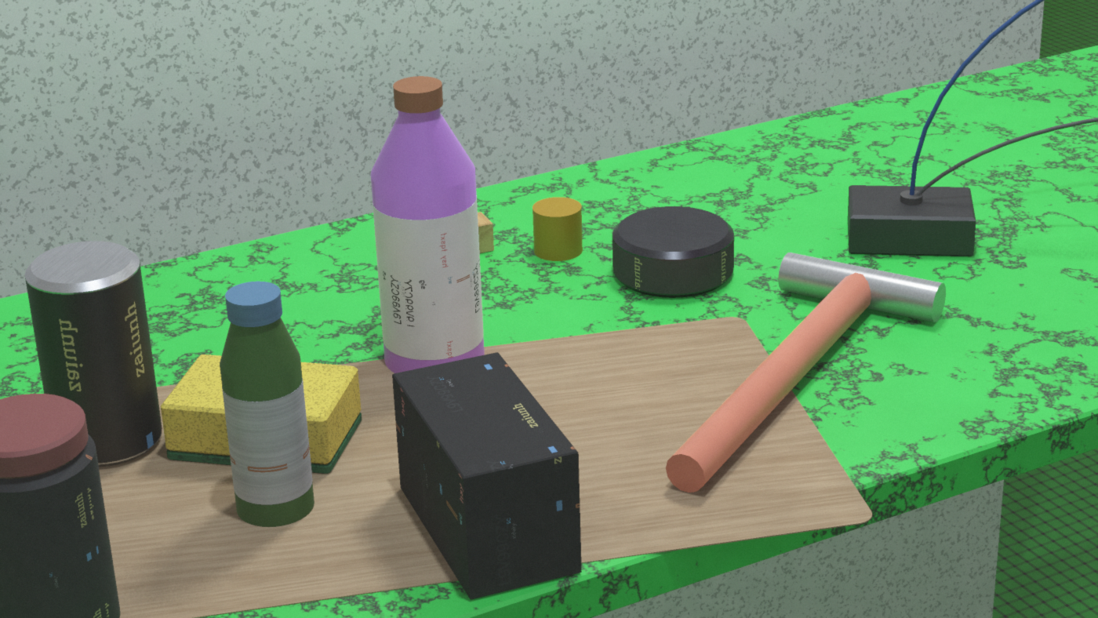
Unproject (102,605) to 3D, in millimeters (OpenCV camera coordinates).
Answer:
(-228, 151, 1029)

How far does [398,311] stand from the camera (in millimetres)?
1270

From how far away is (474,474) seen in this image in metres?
1.035

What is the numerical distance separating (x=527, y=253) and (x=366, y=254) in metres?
0.117

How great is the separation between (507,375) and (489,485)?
0.104m

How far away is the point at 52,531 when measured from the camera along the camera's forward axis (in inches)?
38.99

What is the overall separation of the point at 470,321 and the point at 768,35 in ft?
2.243

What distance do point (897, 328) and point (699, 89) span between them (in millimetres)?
567

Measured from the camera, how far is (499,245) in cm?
146.8

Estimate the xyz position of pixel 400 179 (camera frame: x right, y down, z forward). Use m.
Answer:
(-0.091, -0.079, 1.229)

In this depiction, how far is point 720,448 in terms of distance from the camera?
1161 mm

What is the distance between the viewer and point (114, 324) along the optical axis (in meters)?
1.162

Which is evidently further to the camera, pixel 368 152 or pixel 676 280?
pixel 368 152

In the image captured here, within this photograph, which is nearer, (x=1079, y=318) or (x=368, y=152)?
(x=1079, y=318)

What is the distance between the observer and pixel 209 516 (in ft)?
3.770

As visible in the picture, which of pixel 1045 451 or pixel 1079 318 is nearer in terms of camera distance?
pixel 1045 451

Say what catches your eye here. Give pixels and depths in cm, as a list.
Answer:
- hammer (800, 352): 125.6 cm
- bottle (426, 235): 124.0 cm

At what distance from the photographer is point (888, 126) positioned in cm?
165.4
